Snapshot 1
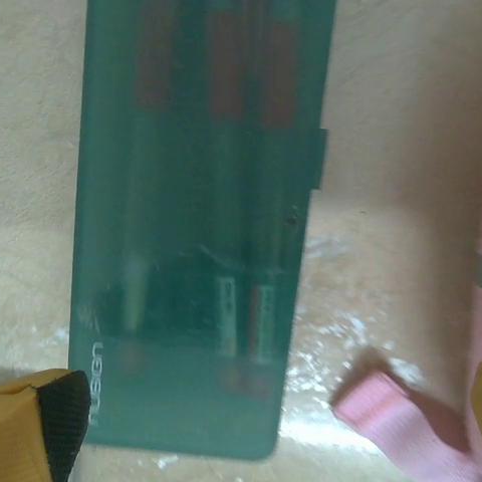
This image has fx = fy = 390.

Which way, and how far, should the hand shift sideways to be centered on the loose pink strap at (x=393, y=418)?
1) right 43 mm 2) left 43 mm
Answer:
1
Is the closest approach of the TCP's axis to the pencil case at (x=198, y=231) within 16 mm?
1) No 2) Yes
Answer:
1
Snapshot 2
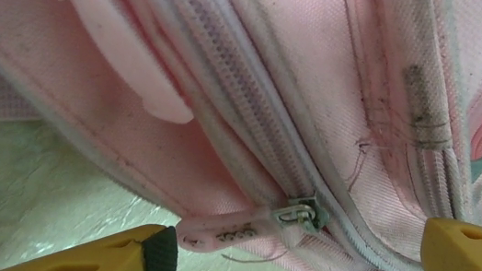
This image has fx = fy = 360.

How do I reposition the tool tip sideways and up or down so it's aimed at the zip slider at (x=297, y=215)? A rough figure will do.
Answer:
Left 0 mm and up 9 mm
